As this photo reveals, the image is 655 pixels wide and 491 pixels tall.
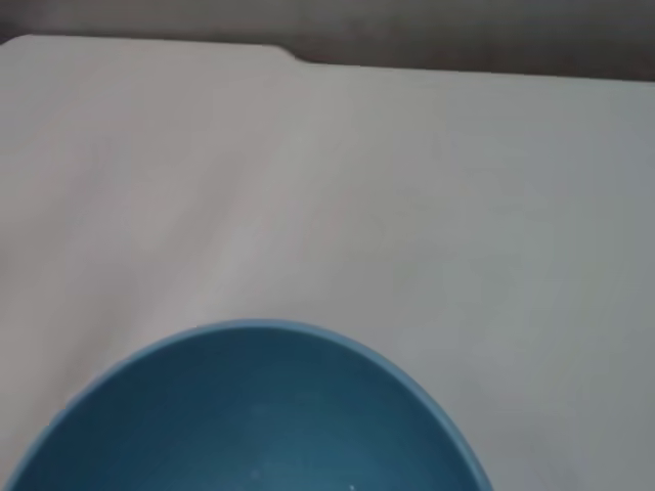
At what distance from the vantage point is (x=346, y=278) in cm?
37.2

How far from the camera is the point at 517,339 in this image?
0.316m

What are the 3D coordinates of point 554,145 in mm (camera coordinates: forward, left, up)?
(415, -146, 67)

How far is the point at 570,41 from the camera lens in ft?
1.513

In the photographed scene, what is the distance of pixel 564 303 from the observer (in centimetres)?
32.6

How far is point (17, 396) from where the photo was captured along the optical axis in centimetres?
36.6

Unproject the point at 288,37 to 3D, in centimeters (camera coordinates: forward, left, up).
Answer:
(56.1, 4.2, 18.9)

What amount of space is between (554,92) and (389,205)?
15.5 centimetres

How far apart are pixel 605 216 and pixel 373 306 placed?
14.5 cm

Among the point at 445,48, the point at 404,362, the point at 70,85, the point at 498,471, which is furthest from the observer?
the point at 70,85

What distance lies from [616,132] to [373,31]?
21.5 centimetres

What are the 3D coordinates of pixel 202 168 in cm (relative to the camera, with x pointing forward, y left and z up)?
(49.1, 10.5, 6.2)

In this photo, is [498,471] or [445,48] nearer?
[498,471]

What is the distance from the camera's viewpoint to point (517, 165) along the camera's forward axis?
41.0cm

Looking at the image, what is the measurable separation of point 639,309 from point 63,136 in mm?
499

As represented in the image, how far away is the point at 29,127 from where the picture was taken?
0.602 metres

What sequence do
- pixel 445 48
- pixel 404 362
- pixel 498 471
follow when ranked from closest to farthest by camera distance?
pixel 498 471 < pixel 404 362 < pixel 445 48

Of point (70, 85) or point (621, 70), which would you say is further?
point (70, 85)

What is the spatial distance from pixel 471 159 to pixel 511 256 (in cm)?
9.5

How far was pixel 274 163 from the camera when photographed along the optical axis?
474 millimetres

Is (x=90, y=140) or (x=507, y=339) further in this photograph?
(x=90, y=140)

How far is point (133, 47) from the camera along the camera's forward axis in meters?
0.671

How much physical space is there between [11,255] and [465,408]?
35.5 cm
